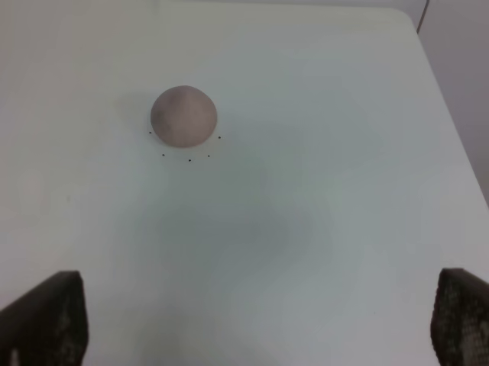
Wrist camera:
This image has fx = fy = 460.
The Euclidean distance from the gripper fingertips to the peach is 36.1cm.
